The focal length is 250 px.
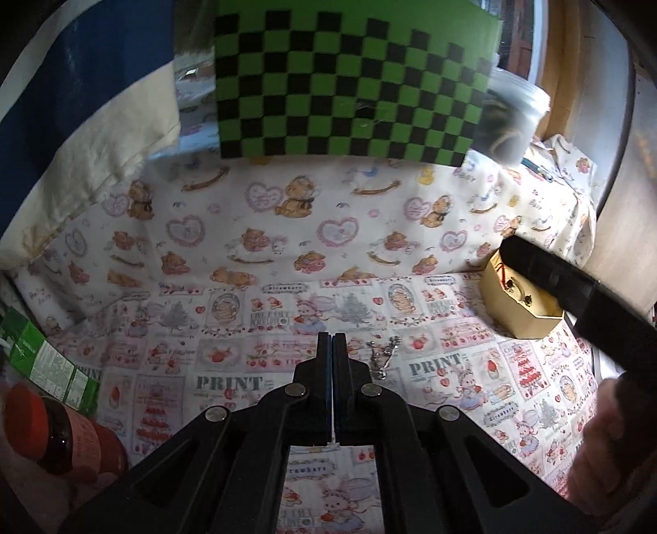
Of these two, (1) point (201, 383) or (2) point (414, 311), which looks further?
(2) point (414, 311)

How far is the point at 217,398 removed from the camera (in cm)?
16.0

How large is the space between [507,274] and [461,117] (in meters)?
0.251

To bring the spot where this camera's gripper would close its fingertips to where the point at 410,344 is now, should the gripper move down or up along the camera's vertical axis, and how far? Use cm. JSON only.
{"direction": "down", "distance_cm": 2.9}

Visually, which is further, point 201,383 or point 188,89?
point 188,89

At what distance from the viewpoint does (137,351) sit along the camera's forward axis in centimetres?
17.8

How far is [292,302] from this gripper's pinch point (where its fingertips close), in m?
0.109

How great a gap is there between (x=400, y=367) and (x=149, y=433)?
0.709 feet

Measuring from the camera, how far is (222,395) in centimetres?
16.3

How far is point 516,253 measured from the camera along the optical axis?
0.099 m

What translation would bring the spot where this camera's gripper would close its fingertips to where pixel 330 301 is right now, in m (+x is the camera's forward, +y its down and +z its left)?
(0.110, -0.009, -0.004)

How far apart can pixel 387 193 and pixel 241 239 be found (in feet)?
0.415

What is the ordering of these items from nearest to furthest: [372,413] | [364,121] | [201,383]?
[372,413]
[364,121]
[201,383]

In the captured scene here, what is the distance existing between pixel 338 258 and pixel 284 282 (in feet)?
0.195

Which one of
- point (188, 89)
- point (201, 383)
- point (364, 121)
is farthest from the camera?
point (188, 89)

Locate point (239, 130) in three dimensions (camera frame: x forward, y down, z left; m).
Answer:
(0.122, -0.083, 0.050)

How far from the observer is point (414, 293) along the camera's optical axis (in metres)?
0.258

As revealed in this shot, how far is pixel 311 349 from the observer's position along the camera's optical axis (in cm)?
20.3

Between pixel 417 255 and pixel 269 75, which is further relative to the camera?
pixel 417 255

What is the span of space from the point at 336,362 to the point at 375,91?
14.4 cm

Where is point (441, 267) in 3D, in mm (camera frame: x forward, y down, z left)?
(279, -8, -136)

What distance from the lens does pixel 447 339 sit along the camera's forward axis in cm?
21.8

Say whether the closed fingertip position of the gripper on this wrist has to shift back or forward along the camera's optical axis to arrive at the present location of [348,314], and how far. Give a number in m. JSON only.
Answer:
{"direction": "forward", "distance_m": 0.102}

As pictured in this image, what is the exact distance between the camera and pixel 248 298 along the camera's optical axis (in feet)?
0.764

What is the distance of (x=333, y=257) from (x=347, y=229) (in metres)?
0.033

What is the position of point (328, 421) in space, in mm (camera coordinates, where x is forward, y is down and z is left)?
(69, 45, -1)

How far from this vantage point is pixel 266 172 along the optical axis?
0.543ft
